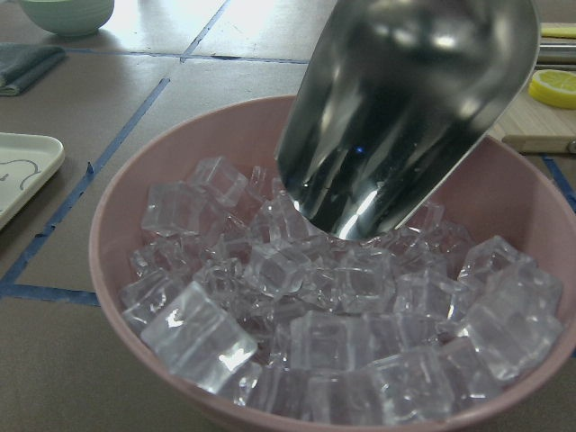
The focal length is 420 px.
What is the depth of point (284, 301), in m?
0.20
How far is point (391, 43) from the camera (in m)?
0.17
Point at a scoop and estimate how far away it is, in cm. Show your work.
Location: (409, 80)
Edge pixels: (308, 65), (481, 138)
Size in pixels = sqrt((481 - 308)**2 + (138 - 65)**2) = 188 px
Real size ~ 8.4 cm
Distance from the camera = focal length * real size / size in pixels = 420 * 8.4 / 188 = 18.8 cm
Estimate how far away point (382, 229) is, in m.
0.20
